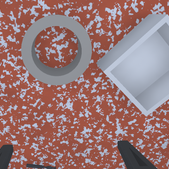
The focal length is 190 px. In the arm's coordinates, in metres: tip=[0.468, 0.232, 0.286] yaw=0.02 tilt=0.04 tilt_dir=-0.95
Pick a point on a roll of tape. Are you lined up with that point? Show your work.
Roll of tape: at (60, 73)
Going straight down, the gripper lands at: (58, 60)
Gap right in the picture ≈ 0.002 m
Gap up in the picture ≈ -0.013 m
Picture right, in the arm's axes = (cos(yaw), sin(yaw)) = (cos(0.02), sin(0.02)) = (1.000, 0.020)
Picture up, in the arm's axes = (-sin(yaw), cos(yaw)) = (-0.020, 1.000)
Move = gap right × picture right + gap up × picture up = 0.002 × (1.000, 0.020) + (-0.013) × (-0.020, 1.000) = (0.002, -0.013) m
Goal = tip + move = (0.468, 0.232) + (0.002, -0.013) = (0.470, 0.219) m
Length of the move = √(0.002² + (-0.013)²) = 0.013 m
Lined up (within 0.02 m)? 0.013 < 0.02, so yes
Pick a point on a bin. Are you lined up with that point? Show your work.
Bin: at (152, 63)
Going straight down, the gripper lands at: (58, 60)
Gap right in the picture ≈ 0.167 m
Gap up in the picture ≈ -0.012 m
Picture right, in the arm's axes = (cos(yaw), sin(yaw)) = (cos(0.02), sin(0.02)) = (1.000, 0.020)
Picture up, in the arm's axes = (-sin(yaw), cos(yaw)) = (-0.020, 1.000)
Move = gap right × picture right + gap up × picture up = 0.167 × (1.000, 0.020) + (-0.012) × (-0.020, 1.000) = (0.167, -0.009) m
Goal = tip + move = (0.468, 0.232) + (0.167, -0.009) = (0.635, 0.223) m
Length of the move = √(0.167² + (-0.009)²) = 0.167 m
Lined up (within 0.02 m)? 0.167 ≥ 0.02, so no
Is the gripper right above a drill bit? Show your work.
Drill bit: at (39, 166)
Going straight down, the gripper lands at: (58, 60)
Gap right in the picture ≈ -0.053 m
Gap up in the picture ≈ -0.231 m
Picture right, in the arm's axes = (cos(yaw), sin(yaw)) = (cos(0.02), sin(0.02)) = (1.000, 0.020)
Picture up, in the arm's axes = (-sin(yaw), cos(yaw)) = (-0.020, 1.000)
Move = gap right × picture right + gap up × picture up = -0.053 × (1.000, 0.020) + (-0.231) × (-0.020, 1.000) = (-0.048, -0.232) m
Goal = tip + move = (0.468, 0.232) + (-0.048, -0.232) = (0.420, 0.000) m
Length of the move = √((-0.048)² + (-0.232)²) = 0.237 m
Lined up (within 0.02 m)? 0.237 ≥ 0.02, so no
